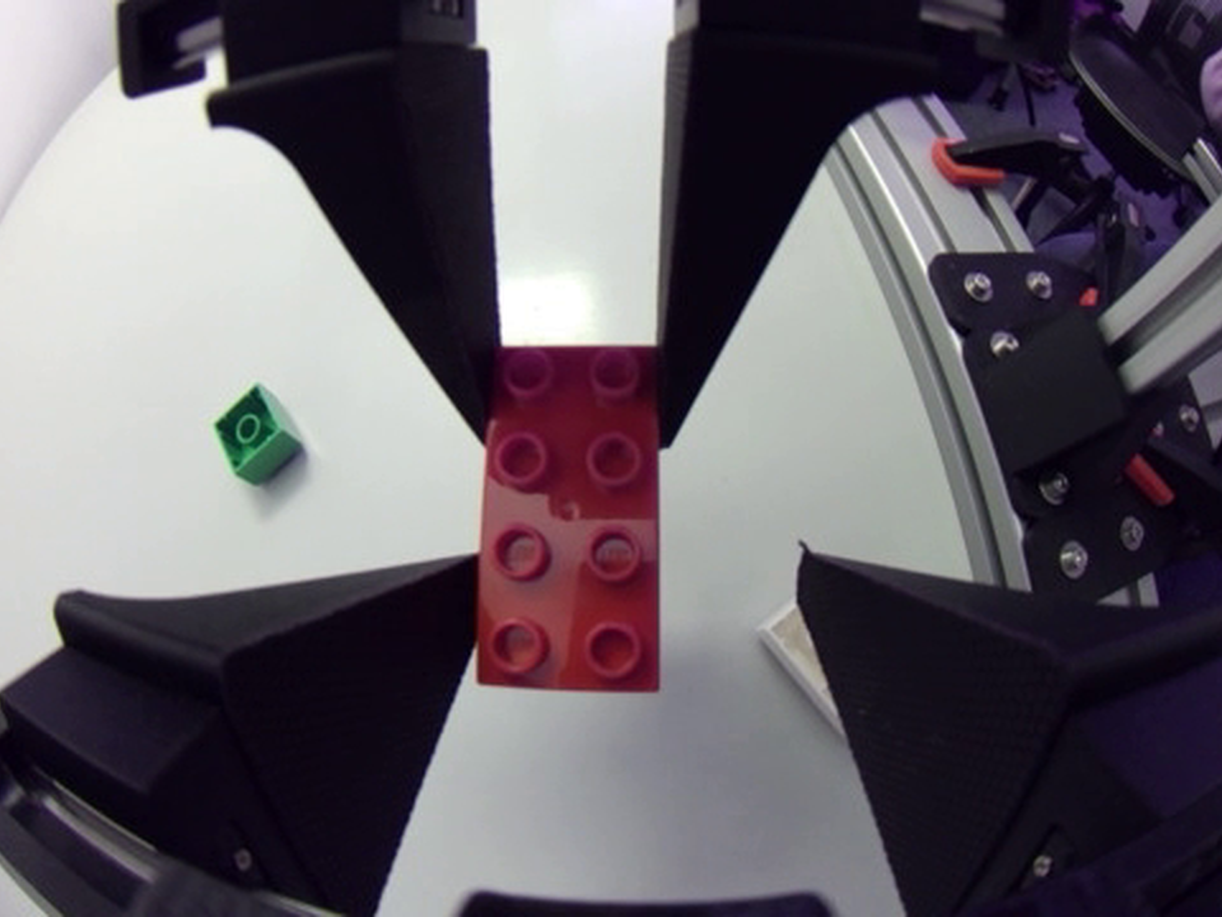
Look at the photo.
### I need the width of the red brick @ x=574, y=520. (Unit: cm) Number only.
3.0

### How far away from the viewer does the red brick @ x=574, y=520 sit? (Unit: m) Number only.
0.096

